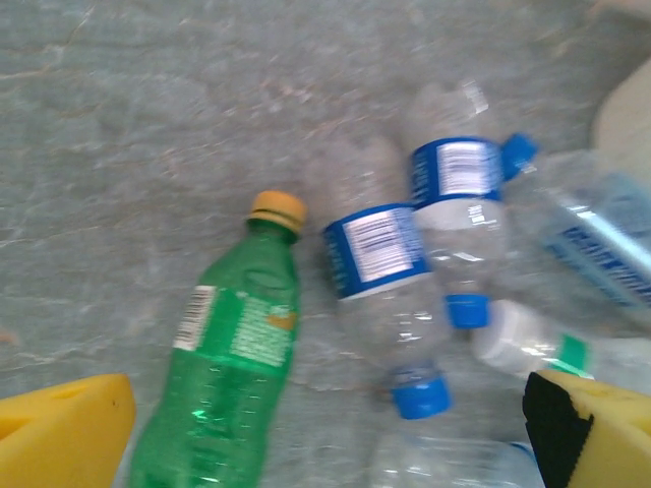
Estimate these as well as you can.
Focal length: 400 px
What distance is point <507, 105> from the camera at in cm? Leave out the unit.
33.1
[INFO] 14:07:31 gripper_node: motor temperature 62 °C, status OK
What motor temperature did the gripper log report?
The log reported a motor temperature of 62 °C.
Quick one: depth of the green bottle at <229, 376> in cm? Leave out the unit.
17.8
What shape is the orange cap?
It is round, like a short cylinder.
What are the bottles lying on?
A grey, marbled surface
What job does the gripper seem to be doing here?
Possibly picking up or sorting plastic bottles
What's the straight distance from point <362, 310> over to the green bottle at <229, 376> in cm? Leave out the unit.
7.4
